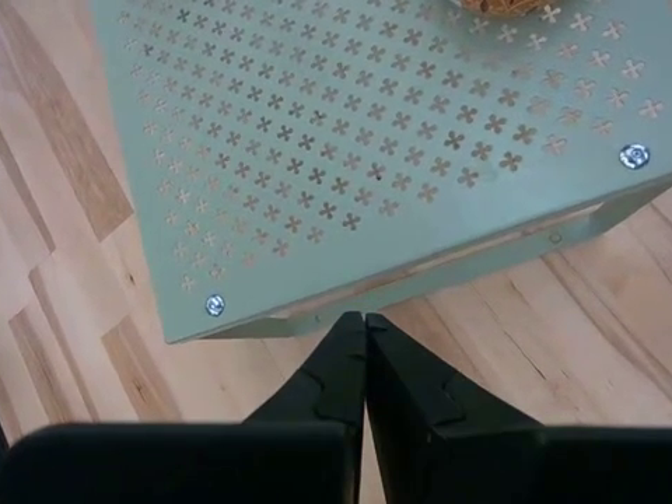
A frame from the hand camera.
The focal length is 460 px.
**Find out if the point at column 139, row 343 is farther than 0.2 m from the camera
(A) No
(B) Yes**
(B)

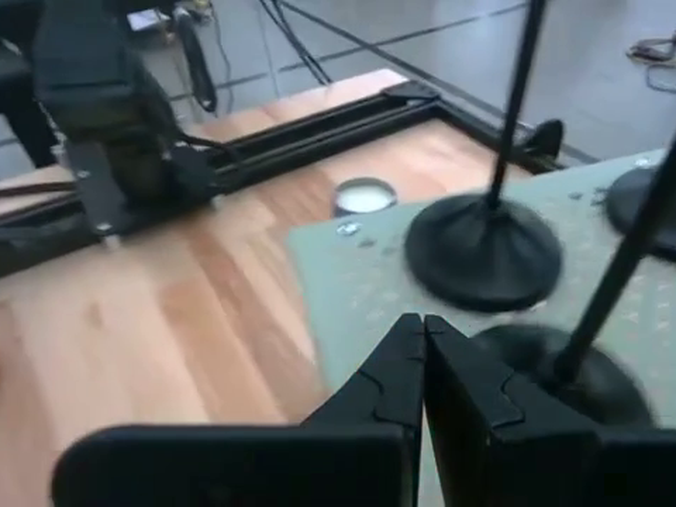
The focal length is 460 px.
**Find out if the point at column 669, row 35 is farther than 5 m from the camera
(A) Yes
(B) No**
(B)

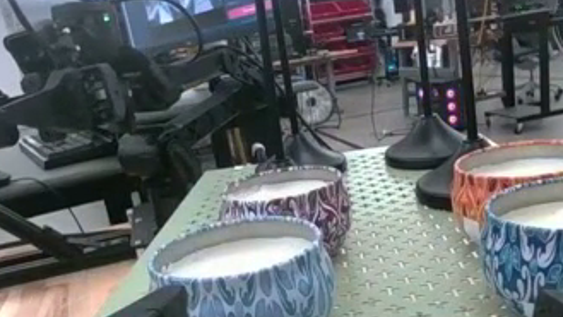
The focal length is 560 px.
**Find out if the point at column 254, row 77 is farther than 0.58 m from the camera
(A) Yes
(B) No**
(A)

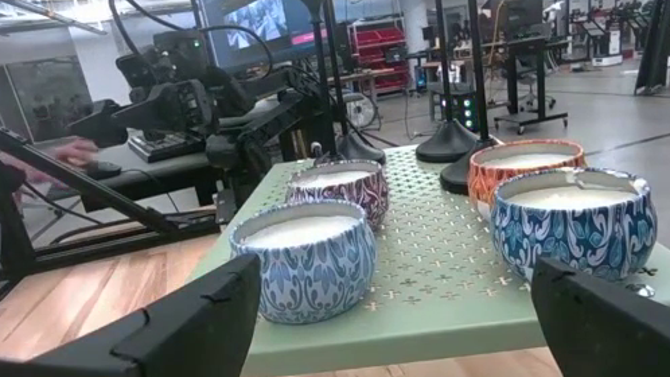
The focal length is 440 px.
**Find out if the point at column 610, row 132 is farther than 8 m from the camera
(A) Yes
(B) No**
(B)

